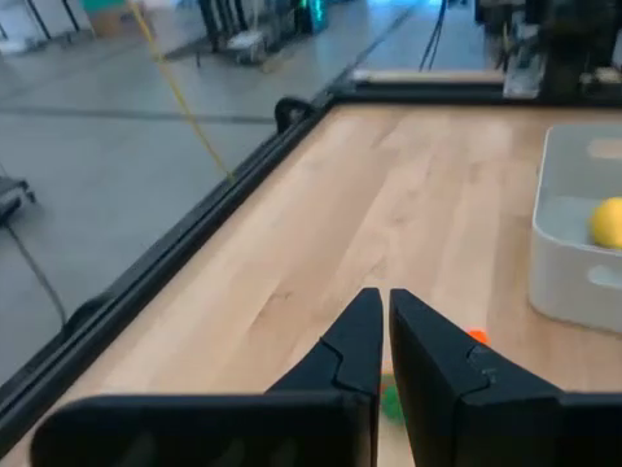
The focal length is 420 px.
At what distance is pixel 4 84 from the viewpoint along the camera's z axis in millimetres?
4858

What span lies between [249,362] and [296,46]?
4494 millimetres

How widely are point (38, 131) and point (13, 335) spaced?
2.482 meters

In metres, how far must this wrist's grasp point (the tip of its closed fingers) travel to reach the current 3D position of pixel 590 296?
0.244

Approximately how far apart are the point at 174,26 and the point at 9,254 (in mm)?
4228

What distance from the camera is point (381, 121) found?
653 mm

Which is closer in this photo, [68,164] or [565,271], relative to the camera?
[565,271]

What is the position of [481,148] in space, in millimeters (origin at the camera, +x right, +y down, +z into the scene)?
(225, -112, 535)

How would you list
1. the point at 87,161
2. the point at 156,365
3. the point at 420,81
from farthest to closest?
the point at 87,161 → the point at 420,81 → the point at 156,365

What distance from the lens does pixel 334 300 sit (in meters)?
0.367

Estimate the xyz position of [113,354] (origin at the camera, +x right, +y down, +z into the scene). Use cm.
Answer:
(-16.3, 10.1, 36.3)

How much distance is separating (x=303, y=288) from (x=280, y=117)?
0.405m

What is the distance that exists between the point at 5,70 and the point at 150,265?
6299mm

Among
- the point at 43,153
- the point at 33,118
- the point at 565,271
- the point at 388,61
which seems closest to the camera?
the point at 565,271

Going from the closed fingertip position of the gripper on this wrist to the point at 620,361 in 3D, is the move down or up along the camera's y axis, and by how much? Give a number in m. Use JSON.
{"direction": "down", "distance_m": 0.069}

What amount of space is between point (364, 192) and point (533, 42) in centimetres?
36.0

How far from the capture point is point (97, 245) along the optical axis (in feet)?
6.935

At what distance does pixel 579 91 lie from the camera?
1.896 feet

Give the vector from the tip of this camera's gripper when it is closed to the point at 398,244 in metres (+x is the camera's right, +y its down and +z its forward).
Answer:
(0.067, -0.009, 0.305)

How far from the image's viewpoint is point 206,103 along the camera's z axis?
3394 mm

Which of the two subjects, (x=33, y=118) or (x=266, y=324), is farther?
(x=33, y=118)

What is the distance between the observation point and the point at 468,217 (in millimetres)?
427

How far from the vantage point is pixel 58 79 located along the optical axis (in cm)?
477.6

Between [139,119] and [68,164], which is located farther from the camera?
[139,119]

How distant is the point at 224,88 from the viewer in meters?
3.627

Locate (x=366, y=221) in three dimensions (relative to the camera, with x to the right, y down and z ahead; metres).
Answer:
(0.060, -0.013, 0.452)

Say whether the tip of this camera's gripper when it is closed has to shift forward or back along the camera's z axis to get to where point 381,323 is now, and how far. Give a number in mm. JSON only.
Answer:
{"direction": "back", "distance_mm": 25}
